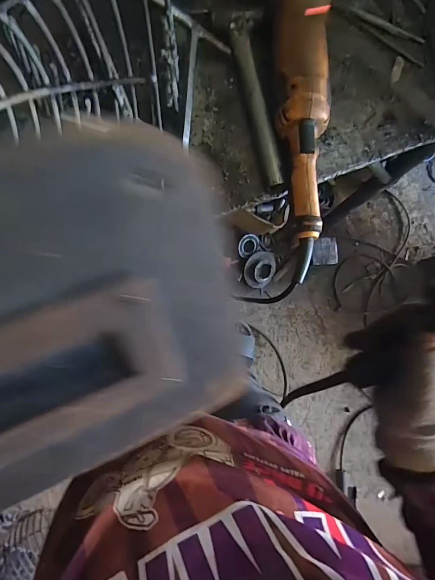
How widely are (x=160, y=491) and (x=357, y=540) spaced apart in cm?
14.0

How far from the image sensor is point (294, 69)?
0.390 m

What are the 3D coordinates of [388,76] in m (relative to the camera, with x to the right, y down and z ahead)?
(0.228, -0.286, 0.461)

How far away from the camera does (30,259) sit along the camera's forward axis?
0.135 meters

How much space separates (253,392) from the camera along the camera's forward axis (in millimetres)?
617

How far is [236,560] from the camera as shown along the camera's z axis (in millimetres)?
210

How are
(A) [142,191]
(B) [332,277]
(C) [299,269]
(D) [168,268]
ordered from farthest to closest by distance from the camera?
1. (B) [332,277]
2. (C) [299,269]
3. (D) [168,268]
4. (A) [142,191]

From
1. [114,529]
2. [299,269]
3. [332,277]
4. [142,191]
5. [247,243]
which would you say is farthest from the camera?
[332,277]

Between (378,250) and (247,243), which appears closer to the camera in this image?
(247,243)

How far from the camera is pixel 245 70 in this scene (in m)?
0.427

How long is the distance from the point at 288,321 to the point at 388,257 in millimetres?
493

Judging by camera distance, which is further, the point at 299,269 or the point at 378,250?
the point at 378,250

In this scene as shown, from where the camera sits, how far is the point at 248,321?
1291 mm

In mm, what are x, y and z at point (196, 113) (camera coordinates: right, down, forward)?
(-27, -222, 433)

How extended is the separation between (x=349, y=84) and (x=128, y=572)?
563mm

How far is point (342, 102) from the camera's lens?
1.510ft

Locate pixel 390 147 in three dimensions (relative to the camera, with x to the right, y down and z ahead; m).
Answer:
(0.226, -0.187, 0.451)

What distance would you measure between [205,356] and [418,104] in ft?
1.565

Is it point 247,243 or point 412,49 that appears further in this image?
point 247,243

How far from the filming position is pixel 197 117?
0.433 m

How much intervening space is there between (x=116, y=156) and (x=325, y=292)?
4.296 feet

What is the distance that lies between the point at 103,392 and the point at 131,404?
2.3 centimetres

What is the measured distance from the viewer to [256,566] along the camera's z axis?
0.669ft
